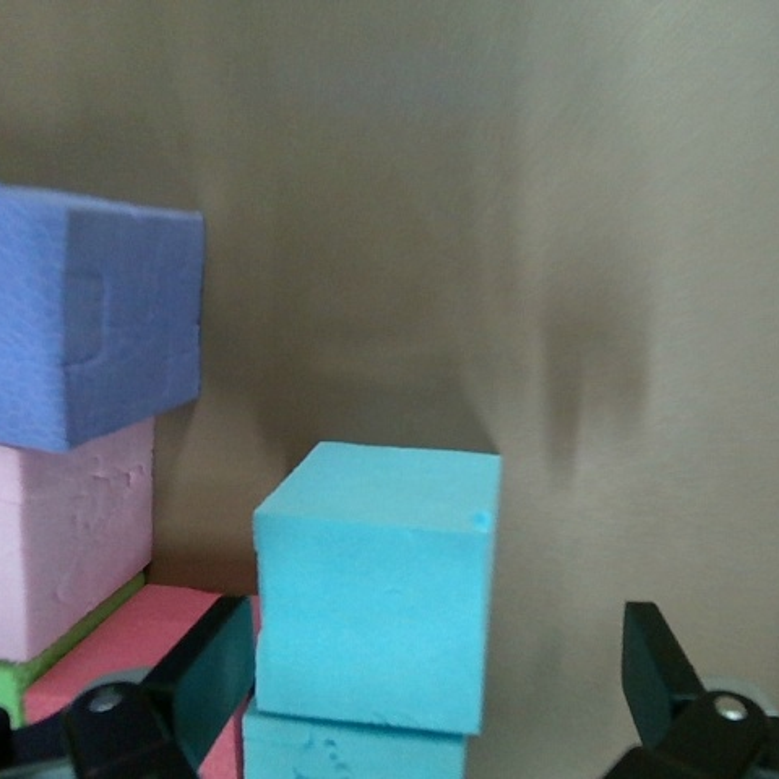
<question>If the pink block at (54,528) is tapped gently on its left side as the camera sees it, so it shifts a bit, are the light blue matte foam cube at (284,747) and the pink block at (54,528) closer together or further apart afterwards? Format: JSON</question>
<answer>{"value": "closer together"}</answer>
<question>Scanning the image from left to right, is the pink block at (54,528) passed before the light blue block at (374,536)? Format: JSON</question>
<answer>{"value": "yes"}</answer>
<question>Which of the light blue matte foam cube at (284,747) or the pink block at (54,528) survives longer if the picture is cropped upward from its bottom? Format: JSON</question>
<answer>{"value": "the pink block"}</answer>
